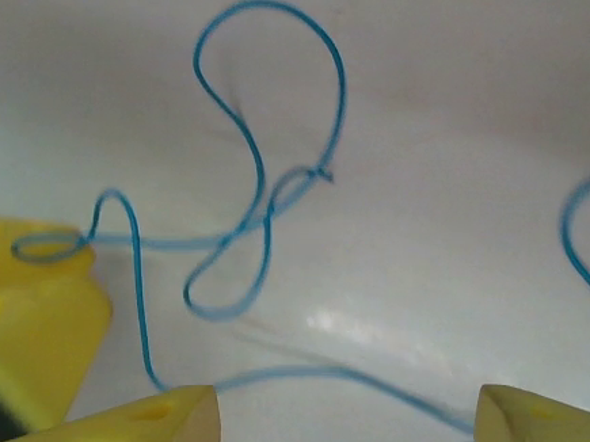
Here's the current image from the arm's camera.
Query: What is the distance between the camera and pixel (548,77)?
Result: Roughly 13.6 cm.
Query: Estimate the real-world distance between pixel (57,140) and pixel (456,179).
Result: About 16.7 cm.
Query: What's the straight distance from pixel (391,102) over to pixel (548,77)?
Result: ~4.4 cm
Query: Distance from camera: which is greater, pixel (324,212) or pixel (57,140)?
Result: The farther one is pixel (57,140).
